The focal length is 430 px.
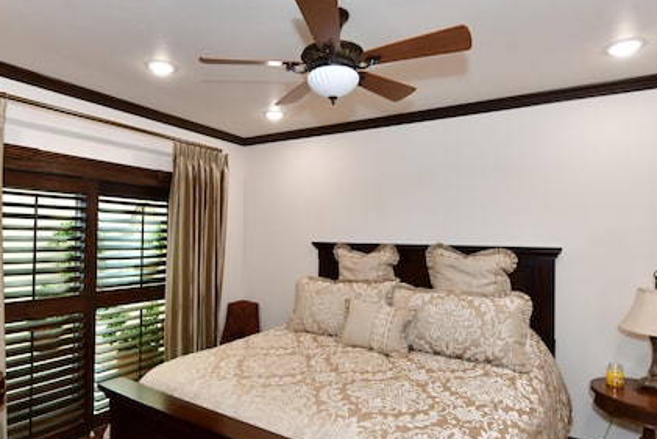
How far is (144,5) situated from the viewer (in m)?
1.85

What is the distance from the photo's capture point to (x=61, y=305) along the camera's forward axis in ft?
8.99

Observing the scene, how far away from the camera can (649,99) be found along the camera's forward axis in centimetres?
235

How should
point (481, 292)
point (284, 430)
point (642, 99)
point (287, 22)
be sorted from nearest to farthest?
1. point (284, 430)
2. point (287, 22)
3. point (642, 99)
4. point (481, 292)

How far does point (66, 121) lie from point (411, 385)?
2.73 meters

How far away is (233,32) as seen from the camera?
81.9 inches

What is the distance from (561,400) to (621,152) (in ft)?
4.80

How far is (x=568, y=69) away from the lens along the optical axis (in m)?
2.57

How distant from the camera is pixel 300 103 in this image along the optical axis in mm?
3285

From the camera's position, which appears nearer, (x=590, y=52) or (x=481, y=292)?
(x=590, y=52)

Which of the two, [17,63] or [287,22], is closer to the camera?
[287,22]

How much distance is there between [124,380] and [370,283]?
173 centimetres

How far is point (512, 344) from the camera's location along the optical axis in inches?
95.1

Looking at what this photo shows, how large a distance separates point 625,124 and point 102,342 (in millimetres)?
3691

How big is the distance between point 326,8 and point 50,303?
2.53 meters

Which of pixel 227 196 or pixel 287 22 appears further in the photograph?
pixel 227 196

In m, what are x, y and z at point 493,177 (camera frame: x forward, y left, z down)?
(3.17, -1.19, -0.30)

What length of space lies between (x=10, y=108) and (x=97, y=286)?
129 centimetres

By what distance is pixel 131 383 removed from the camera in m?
2.02

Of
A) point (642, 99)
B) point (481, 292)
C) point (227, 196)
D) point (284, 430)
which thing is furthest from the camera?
point (227, 196)

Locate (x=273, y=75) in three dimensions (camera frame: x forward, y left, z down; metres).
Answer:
(2.66, 0.35, -0.89)

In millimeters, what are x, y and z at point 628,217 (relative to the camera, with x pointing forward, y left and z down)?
(2598, -1746, -4)

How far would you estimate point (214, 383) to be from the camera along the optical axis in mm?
2004
